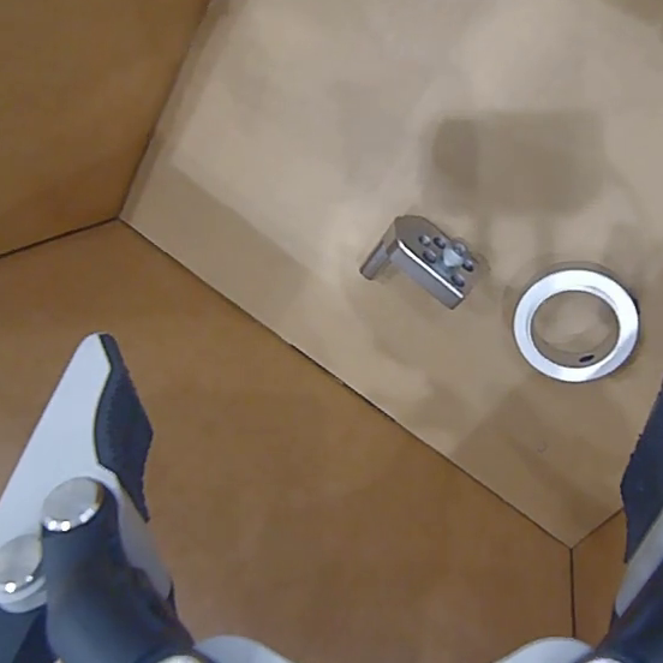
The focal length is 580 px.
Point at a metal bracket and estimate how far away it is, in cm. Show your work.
Position in the image: (425, 261)
Edge pixels: (378, 242), (473, 276)
Span in the image = √((473 − 378)² + (276 − 242)²) = 101 px
Real span ≈ 4.2 cm
Depth = focal length × real span ÷ span in the image = 580 × 4.2 ÷ 101 = 24.1 cm
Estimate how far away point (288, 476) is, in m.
0.228
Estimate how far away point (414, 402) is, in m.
0.283
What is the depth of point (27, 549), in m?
0.079
